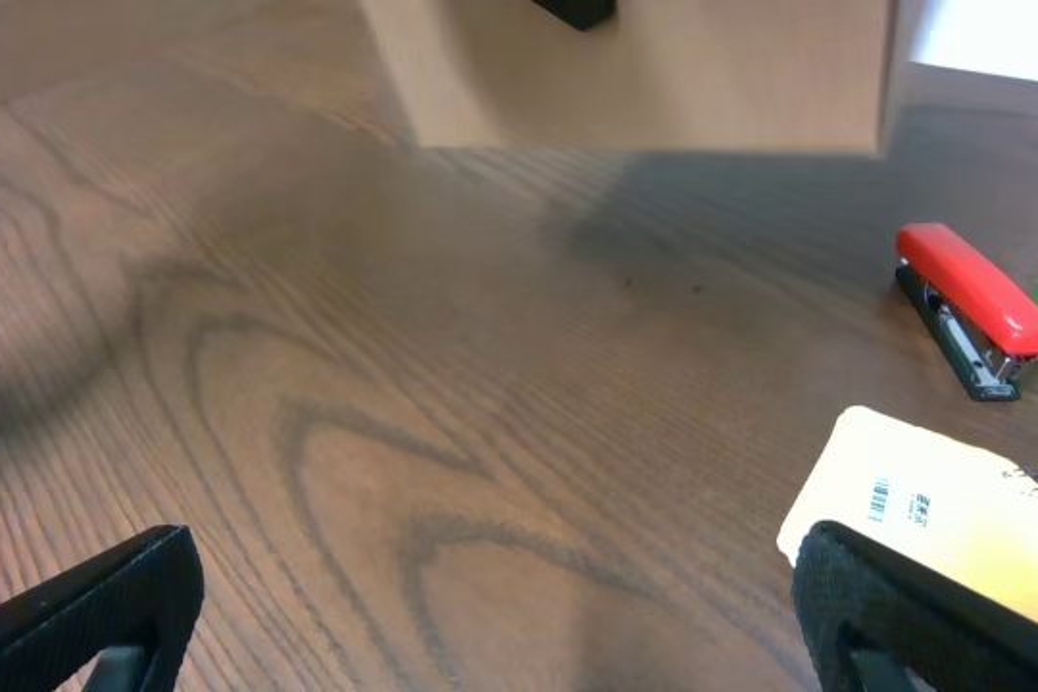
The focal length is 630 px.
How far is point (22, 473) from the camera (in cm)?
30.7
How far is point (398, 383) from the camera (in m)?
0.323
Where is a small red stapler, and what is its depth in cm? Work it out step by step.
Location: (988, 325)
Opposite edges: (935, 338), (1000, 273)
Apparent size = sqrt((1000 - 935)**2 + (338 - 273)**2) = 92 px
Physical size ~ 3.9 cm
Depth = focal length * physical size / apparent size = 630 * 3.9 / 92 = 26.7 cm
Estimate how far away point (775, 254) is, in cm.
36.2
